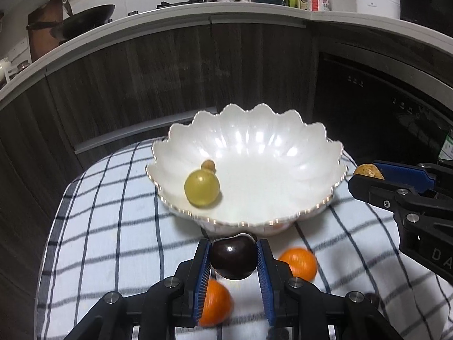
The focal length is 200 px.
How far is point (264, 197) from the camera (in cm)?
28.6
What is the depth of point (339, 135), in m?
0.65
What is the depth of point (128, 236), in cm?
25.0
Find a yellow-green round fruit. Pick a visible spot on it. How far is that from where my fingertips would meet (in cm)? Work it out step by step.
Where the fingertips would meet: pixel (232, 246), depth ≈ 13.1 cm
Yellow-green round fruit: pixel (201, 185), depth ≈ 25.3 cm
Ahead = object depth − fingertip depth = 25.3 − 13.1 = 12.2 cm
Right of the fingertips ≈ -3.9 cm
Down from the fingertips ≈ -4.5 cm
Total distance = √(ahead² + right² + down²) = √(12.2² + (-3.9)² + (-4.5)²) = 13.6 cm
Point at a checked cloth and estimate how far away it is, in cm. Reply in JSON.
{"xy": [113, 237], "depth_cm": 24.8}
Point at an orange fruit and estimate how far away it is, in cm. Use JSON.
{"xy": [302, 262], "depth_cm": 18.2}
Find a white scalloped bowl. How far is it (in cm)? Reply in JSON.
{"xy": [280, 170], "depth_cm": 33.0}
